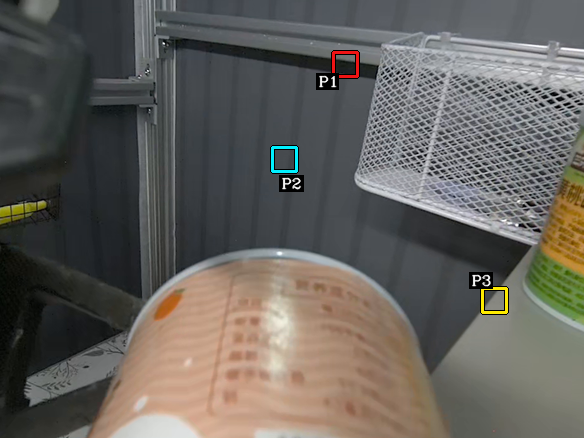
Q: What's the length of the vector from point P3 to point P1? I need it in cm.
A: around 35.5 centimetres
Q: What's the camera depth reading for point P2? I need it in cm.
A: around 58.3 centimetres
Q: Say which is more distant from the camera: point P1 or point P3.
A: point P1
